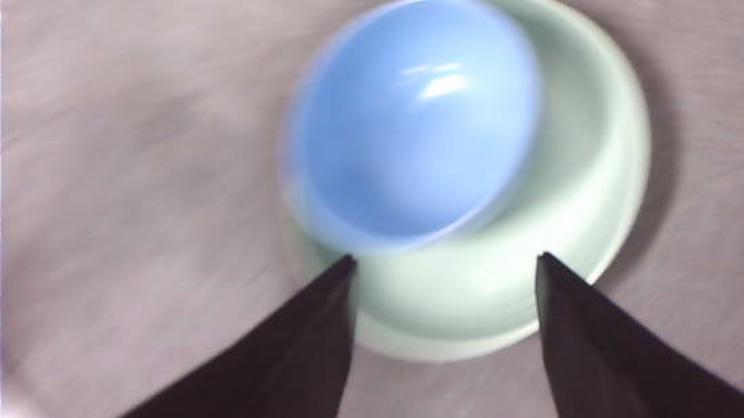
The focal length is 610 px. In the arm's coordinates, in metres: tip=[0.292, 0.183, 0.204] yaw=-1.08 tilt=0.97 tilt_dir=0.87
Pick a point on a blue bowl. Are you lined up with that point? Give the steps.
Blue bowl: pixel (410, 130)
Spot straight below the gripper: (642, 377)
Gap right in the image ≈ -0.105 m
Gap up in the image ≈ 0.133 m
Image right, in the arm's axes = (cos(yaw), sin(yaw)) = (cos(-1.08), sin(-1.08)) = (0.471, -0.882)
Image up, in the arm's axes = (-sin(yaw), cos(yaw)) = (0.882, 0.471)
Move = gap right × image right + gap up × image up = -0.105 × (0.471, -0.882) + 0.133 × (0.882, 0.471) = (0.068, 0.155) m
Goal = tip + move = (0.292, 0.183) + (0.068, 0.155) = (0.360, 0.338) m
Distance to move = √(0.068² + 0.155²) = 0.169 m
Lined up (within 0.02 m)? 0.169 ≥ 0.02, so no
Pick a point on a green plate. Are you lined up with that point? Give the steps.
Green plate: pixel (455, 298)
Spot straight below the gripper: (642, 377)
Gap right in the image ≈ -0.084 m
Gap up in the image ≈ 0.039 m
Image right, in the arm's axes = (cos(yaw), sin(yaw)) = (cos(-1.08), sin(-1.08)) = (0.471, -0.882)
Image up, in the arm's axes = (-sin(yaw), cos(yaw)) = (0.882, 0.471)
Move = gap right × image right + gap up × image up = -0.084 × (0.471, -0.882) + 0.039 × (0.882, 0.471) = (-0.005, 0.092) m
Goal = tip + move = (0.292, 0.183) + (-0.005, 0.092) = (0.287, 0.275) m
Distance to move = √((-0.005)² + 0.092²) = 0.092 m
Lined up (within 0.02 m)? 0.092 ≥ 0.02, so no
